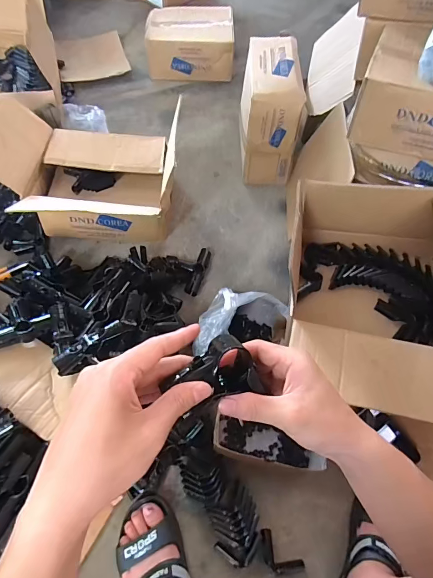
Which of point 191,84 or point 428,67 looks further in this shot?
point 191,84

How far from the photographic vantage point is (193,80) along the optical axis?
54.94 inches

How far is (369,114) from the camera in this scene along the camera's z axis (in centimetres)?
76.0

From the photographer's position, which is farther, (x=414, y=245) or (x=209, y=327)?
(x=414, y=245)

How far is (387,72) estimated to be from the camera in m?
0.711

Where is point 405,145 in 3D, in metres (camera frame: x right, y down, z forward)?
(0.419, -0.318, 0.779)

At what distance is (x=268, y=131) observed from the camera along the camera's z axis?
957mm

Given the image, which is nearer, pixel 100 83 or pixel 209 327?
pixel 209 327

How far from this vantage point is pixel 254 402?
0.300m

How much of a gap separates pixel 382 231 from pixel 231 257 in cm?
37.8

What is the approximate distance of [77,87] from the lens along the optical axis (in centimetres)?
134.0

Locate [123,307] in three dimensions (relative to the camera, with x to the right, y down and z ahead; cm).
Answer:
(-18.6, 3.7, 69.6)

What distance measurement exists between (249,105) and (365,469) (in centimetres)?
89.5

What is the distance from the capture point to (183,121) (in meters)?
1.299

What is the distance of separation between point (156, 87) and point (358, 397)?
1.340 m

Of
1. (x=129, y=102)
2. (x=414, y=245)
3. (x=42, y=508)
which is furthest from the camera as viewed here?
(x=129, y=102)

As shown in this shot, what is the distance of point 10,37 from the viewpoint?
1186 millimetres

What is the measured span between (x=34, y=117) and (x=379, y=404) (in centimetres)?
106.0

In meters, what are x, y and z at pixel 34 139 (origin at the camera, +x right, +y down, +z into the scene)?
(-0.480, -0.394, 0.923)

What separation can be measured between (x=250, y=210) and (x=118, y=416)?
91.1 cm

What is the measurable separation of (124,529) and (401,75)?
101.1 cm

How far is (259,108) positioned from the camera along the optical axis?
0.907 m

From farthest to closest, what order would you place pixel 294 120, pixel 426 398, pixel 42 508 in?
pixel 294 120
pixel 426 398
pixel 42 508
